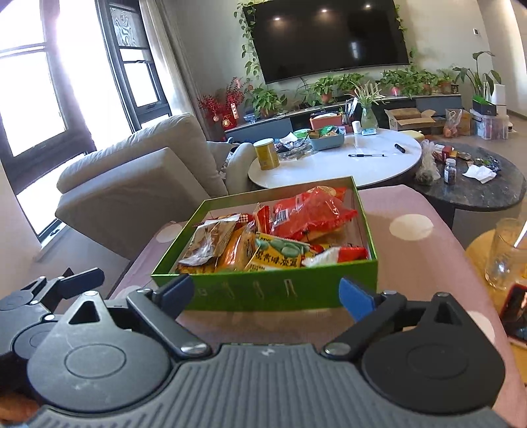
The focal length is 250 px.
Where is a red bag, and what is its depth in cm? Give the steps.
Pixel: (312, 214)
Edge pixels: (271, 230), (342, 202)
Size in the image = √((342 − 271)² + (230 − 202)²) = 76 px
Real size ≈ 9.7 cm
Distance from the camera = focal length × real size / size in the image = 250 × 9.7 / 76 = 31.9 cm
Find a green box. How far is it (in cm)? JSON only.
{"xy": [304, 287], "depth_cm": 24.6}
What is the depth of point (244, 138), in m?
2.318
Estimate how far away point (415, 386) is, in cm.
3.7
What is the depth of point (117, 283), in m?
1.174
